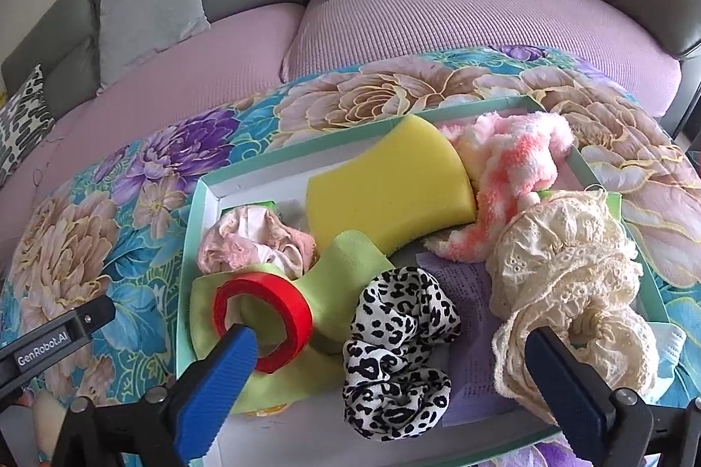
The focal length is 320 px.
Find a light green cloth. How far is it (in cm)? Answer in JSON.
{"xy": [351, 261], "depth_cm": 16.5}
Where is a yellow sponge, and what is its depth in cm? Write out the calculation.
Location: (404, 190)
Edges: (308, 220), (460, 160)
Size in the image = √((460 - 308)² + (220 - 160)²) = 163 px
Physical size ≈ 9.5 cm
Distance = focal length · physical size / size in the image = 320 · 9.5 / 163 = 18.7 cm
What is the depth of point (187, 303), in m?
0.183
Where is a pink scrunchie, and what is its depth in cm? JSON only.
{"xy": [250, 235], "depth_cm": 17.3}
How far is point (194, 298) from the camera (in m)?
0.165
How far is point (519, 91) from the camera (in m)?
0.281
